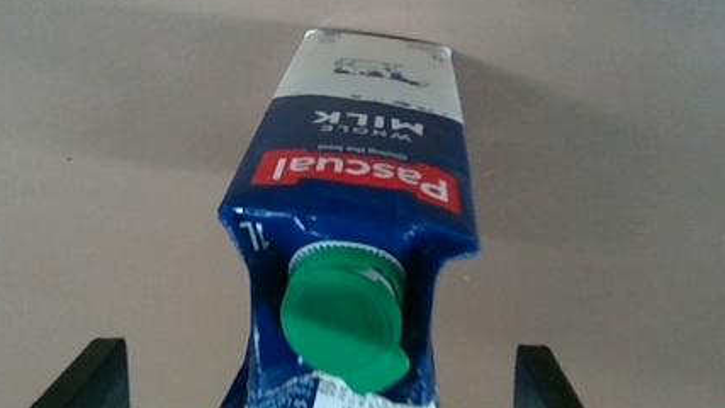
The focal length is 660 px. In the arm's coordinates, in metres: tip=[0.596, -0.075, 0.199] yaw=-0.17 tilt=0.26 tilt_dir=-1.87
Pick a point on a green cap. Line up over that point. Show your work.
Green cap: at (345, 289)
Where the gripper would land: (322, 377)
Gap right in the picture ≈ 0.007 m
Gap up in the picture ≈ 0.025 m
Picture right, in the arm's axes = (cos(yaw), sin(yaw)) = (cos(-0.17), sin(-0.17)) = (0.986, -0.169)
Picture up, in the arm's axes = (-sin(yaw), cos(yaw)) = (0.169, 0.986)
Move = gap right * picture right + gap up * picture up = 0.007 * (0.986, -0.169) + 0.025 * (0.169, 0.986) = (0.011, 0.023) m
New position = tip + move = (0.596, -0.075) + (0.011, 0.023) = (0.607, -0.052) m
Length of the move = sqrt(0.011^2 + 0.023^2) = 0.025 m
Lined up before the move (within 0.02 m)? 0.025 >= 0.02, so no
